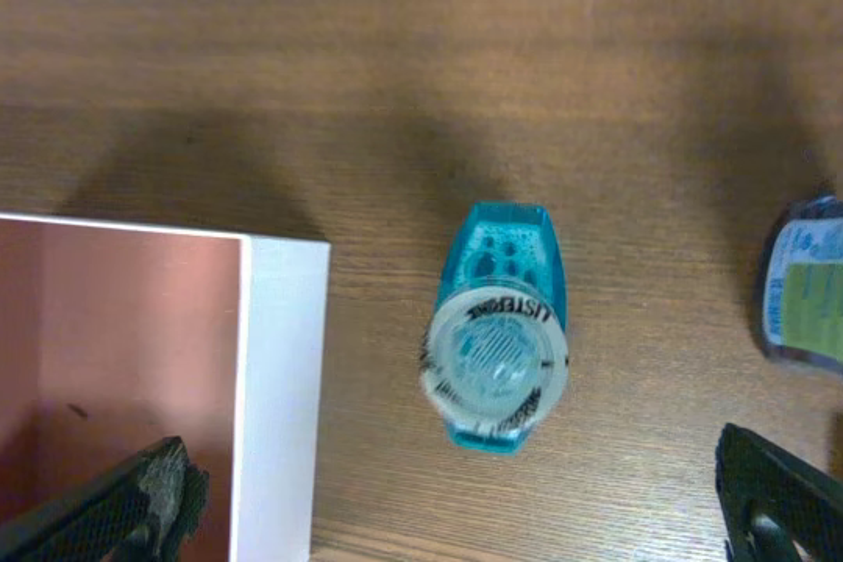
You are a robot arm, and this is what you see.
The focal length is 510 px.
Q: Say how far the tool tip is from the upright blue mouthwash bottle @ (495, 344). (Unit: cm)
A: The fingertips are 2.7 centimetres from the upright blue mouthwash bottle @ (495, 344).
